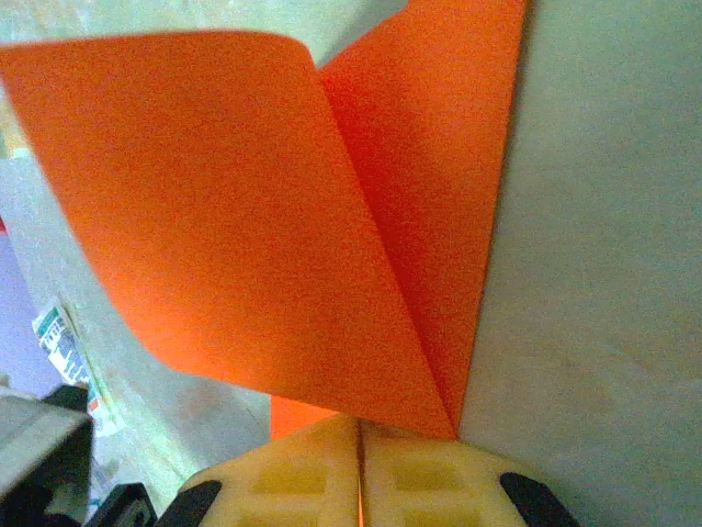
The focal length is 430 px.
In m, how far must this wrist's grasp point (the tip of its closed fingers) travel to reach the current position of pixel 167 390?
0.15

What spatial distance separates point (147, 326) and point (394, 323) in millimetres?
38

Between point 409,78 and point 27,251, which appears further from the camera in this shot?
point 27,251

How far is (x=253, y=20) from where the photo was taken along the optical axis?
83mm

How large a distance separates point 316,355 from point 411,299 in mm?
18

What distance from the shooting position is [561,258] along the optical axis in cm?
5.5

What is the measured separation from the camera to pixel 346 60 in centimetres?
6.7

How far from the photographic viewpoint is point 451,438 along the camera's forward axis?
0.246ft

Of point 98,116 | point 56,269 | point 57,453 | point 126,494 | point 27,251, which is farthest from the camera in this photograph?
point 27,251

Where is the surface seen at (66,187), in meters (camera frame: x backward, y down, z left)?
(-0.055, -0.010, 0.038)

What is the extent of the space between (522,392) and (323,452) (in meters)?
0.03

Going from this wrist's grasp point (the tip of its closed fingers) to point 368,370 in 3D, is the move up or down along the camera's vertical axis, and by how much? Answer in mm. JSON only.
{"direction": "up", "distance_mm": 19}

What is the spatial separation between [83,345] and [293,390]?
1.136ft

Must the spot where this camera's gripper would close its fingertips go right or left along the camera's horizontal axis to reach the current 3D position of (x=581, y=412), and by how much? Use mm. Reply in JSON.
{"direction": "right", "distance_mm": 30}

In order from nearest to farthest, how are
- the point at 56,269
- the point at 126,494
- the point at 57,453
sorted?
the point at 57,453 < the point at 126,494 < the point at 56,269

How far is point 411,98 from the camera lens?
60mm

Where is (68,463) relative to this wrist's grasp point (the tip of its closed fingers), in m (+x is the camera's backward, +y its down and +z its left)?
(-0.018, 0.016, 0.076)

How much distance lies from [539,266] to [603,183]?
1.3 centimetres

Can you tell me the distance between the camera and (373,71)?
6.4 centimetres

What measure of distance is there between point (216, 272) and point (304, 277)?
1.3cm

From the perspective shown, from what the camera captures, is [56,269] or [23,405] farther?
[56,269]

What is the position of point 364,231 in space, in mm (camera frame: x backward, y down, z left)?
(-70, -5, -2)

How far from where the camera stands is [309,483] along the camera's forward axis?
7.1cm

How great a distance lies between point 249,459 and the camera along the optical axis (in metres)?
0.07

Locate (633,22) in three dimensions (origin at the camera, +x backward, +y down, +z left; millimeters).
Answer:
(-43, -24, -28)

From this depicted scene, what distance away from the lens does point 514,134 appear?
54mm

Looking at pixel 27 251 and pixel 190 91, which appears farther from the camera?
pixel 27 251
